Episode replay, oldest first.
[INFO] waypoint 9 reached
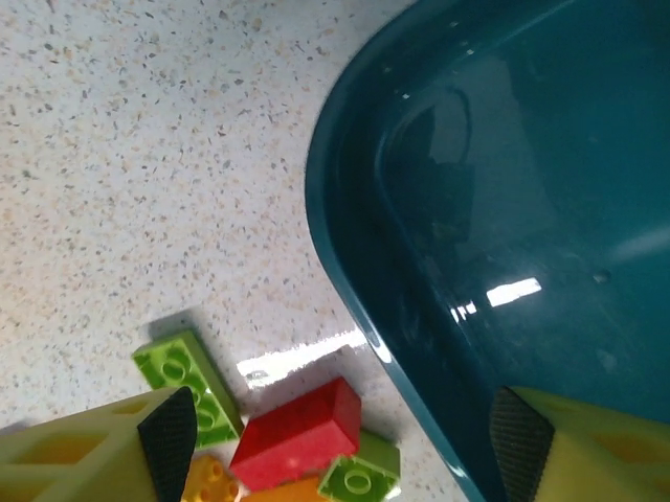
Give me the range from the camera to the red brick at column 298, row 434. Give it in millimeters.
The camera is separated from the red brick at column 298, row 434 by 187 millimeters.
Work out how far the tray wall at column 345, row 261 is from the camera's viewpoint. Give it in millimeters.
The distance from the camera to the tray wall at column 345, row 261 comes out to 120 millimeters.
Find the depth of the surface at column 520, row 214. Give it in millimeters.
Measured from the camera, the surface at column 520, row 214 is 166 millimeters away.
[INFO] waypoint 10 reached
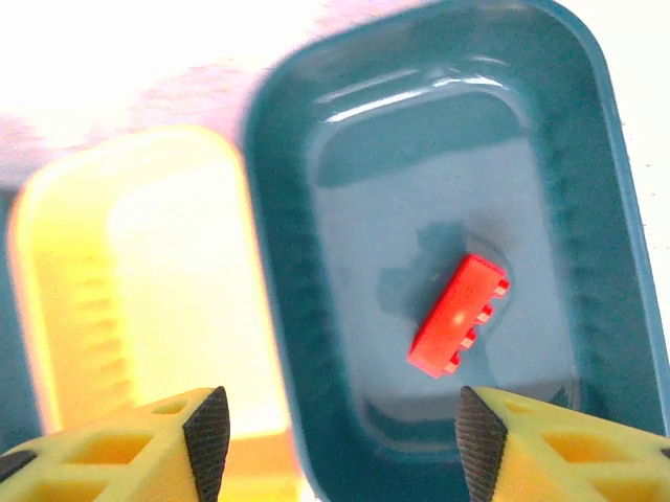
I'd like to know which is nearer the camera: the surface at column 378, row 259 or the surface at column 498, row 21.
When the surface at column 378, row 259 and the surface at column 498, row 21 are compared by distance to the camera, the closer is the surface at column 498, row 21.
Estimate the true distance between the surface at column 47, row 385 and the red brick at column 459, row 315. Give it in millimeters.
As the crow flies, the surface at column 47, row 385 to the red brick at column 459, row 315 is 248 millimeters.
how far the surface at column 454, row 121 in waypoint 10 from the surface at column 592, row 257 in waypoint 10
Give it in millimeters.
The estimated distance from the surface at column 592, row 257 in waypoint 10 to the surface at column 454, row 121 in waypoint 10 is 105 millimeters.
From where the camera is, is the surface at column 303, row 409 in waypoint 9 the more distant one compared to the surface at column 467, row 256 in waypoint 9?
yes
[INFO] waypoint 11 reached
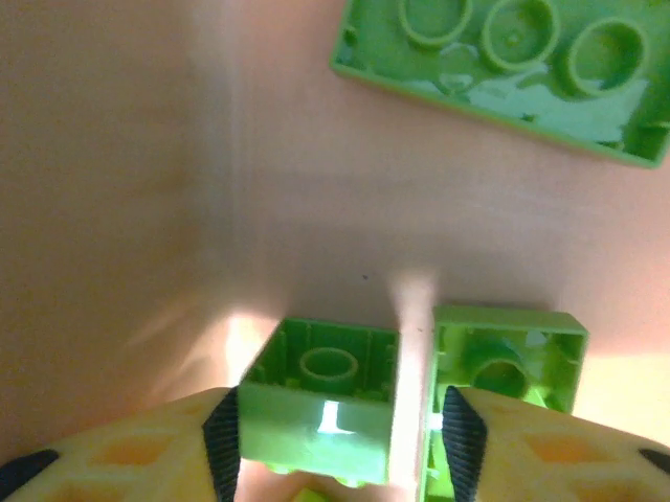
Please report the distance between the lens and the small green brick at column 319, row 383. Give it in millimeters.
Seen from the camera, the small green brick at column 319, row 383 lies at a depth of 88 millimeters.
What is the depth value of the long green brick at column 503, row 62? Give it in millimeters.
Seen from the camera, the long green brick at column 503, row 62 lies at a depth of 80 millimeters.
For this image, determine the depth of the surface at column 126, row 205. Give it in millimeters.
The range from the camera to the surface at column 126, row 205 is 78 millimeters.
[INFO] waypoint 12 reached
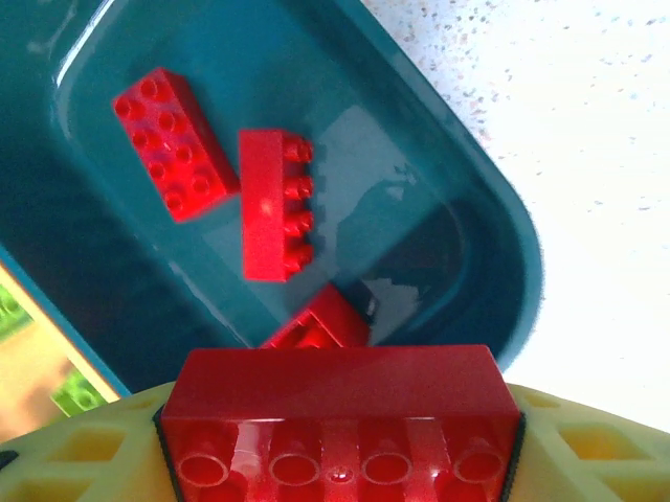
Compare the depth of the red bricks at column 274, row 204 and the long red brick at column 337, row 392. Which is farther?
Comparing the red bricks at column 274, row 204 with the long red brick at column 337, row 392, the object at greater depth is the red bricks.
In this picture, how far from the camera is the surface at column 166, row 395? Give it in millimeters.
In camera coordinates, the surface at column 166, row 395 has a depth of 83 millimeters.
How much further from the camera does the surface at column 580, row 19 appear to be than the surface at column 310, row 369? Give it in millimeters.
Along the depth axis, the surface at column 580, row 19 lies beyond the surface at column 310, row 369 by 88 millimeters.
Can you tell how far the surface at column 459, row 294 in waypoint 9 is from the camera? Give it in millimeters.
From the lens, the surface at column 459, row 294 in waypoint 9 is about 179 millimeters away.
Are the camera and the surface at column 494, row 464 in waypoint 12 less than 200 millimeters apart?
yes
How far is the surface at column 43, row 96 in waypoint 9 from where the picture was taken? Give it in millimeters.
Along the camera's viewing axis, the surface at column 43, row 96 in waypoint 9 is 177 millimeters out.
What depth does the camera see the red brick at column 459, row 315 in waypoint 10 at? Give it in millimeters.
The camera depth at the red brick at column 459, row 315 in waypoint 10 is 210 millimeters.
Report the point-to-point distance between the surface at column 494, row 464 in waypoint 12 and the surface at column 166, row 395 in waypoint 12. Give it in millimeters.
The distance separating the surface at column 494, row 464 in waypoint 12 and the surface at column 166, row 395 in waypoint 12 is roughly 64 millimeters.
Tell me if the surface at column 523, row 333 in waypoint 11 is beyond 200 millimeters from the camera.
no
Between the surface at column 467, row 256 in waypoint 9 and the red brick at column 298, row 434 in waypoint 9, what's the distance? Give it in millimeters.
The estimated distance from the red brick at column 298, row 434 in waypoint 9 to the surface at column 467, row 256 in waypoint 9 is 110 millimeters.
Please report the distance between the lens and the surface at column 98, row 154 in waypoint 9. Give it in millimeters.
The image puts the surface at column 98, row 154 in waypoint 9 at a depth of 183 millimeters.
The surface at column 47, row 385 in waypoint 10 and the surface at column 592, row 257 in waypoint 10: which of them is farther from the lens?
Ranking the surface at column 47, row 385 in waypoint 10 and the surface at column 592, row 257 in waypoint 10 by depth, the farther comes out as the surface at column 47, row 385 in waypoint 10.
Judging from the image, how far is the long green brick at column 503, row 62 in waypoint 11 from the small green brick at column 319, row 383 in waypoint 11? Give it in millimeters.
Taking depth into account, the long green brick at column 503, row 62 in waypoint 11 and the small green brick at column 319, row 383 in waypoint 11 are 76 millimeters apart.
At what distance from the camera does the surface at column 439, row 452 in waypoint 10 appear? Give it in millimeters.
The depth of the surface at column 439, row 452 in waypoint 10 is 241 millimeters.
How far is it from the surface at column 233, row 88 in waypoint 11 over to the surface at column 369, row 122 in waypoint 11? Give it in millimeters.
The distance separating the surface at column 233, row 88 in waypoint 11 and the surface at column 369, row 122 in waypoint 11 is roughly 31 millimeters.
